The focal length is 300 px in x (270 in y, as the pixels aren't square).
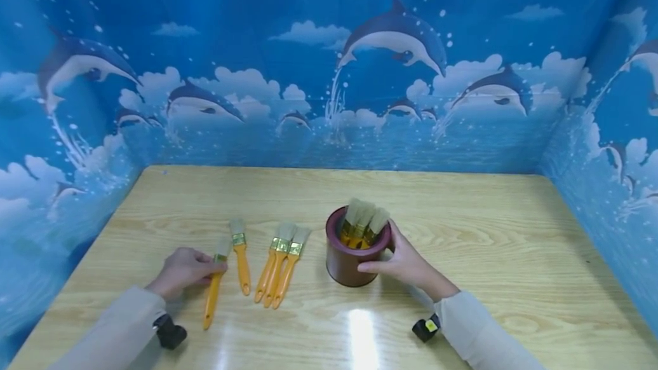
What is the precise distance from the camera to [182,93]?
59.6cm

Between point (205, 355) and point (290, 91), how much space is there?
51.9 centimetres

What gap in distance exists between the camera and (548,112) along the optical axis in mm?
602

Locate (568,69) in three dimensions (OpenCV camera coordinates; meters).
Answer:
(0.434, -0.232, 0.535)

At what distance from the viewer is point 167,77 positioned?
577 mm

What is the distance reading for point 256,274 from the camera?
1.810 ft

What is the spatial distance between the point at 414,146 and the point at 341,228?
31.3 cm

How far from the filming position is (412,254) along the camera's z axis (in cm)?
46.4

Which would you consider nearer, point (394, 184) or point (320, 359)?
point (320, 359)

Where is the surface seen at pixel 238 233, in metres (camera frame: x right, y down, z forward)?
(-0.182, 0.109, 0.612)

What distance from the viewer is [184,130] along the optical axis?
669 millimetres

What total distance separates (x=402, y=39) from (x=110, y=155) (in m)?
0.621

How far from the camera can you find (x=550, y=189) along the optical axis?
0.709 metres

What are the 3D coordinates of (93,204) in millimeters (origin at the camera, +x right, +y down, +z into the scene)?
(-449, 42, 584)

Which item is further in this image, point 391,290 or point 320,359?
point 391,290

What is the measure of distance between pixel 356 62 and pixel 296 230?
1.212 ft

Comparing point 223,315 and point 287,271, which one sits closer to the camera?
point 223,315

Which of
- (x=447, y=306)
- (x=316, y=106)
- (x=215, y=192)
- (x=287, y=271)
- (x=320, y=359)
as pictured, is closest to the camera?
(x=447, y=306)

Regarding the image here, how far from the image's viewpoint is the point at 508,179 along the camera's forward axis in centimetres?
72.2

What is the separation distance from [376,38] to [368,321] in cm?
52.1

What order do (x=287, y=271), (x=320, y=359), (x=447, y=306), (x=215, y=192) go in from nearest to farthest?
1. (x=447, y=306)
2. (x=320, y=359)
3. (x=287, y=271)
4. (x=215, y=192)

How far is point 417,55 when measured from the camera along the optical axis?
525mm

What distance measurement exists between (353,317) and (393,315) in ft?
0.221
